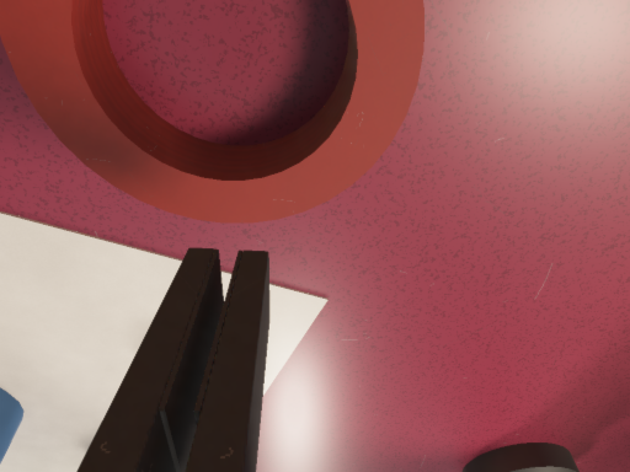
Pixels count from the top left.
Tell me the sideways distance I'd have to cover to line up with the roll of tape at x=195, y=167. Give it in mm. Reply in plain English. The left/right gap between the gripper fingers and the roll of tape measures 20 mm to the left.
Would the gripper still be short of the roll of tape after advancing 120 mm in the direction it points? Nope
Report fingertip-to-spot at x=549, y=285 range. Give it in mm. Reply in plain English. The distance from the fingertips to the spot at x=549, y=285 is 180 mm.
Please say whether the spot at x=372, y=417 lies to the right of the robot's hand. Yep
